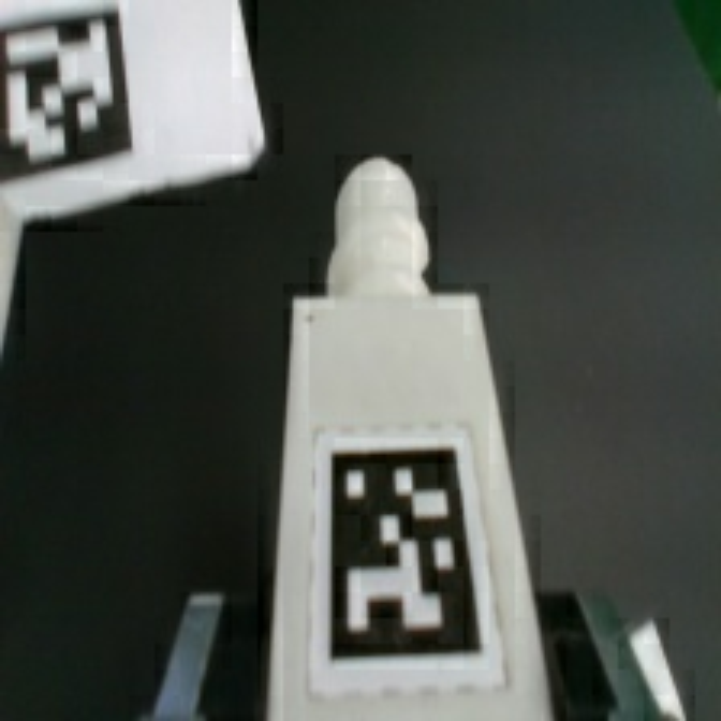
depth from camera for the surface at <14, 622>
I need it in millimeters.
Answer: Estimated at 147 mm.
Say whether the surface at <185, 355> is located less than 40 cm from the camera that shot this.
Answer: Yes
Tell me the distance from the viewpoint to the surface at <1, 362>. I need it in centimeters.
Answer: That's 16.7 cm.
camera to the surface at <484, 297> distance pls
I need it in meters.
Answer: Roughly 0.209 m.
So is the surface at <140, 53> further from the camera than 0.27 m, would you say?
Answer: No
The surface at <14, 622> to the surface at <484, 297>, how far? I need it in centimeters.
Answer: I get 17.3 cm.
